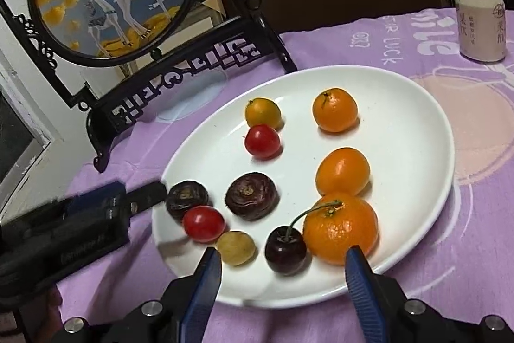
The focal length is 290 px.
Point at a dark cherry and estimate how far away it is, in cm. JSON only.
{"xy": [285, 253], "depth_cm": 16.8}
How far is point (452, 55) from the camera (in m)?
0.292
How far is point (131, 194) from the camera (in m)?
0.165
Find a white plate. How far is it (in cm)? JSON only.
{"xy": [403, 132], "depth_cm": 22.3}
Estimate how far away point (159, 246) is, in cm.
20.0
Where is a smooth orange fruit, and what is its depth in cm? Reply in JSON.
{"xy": [331, 230], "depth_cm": 15.4}
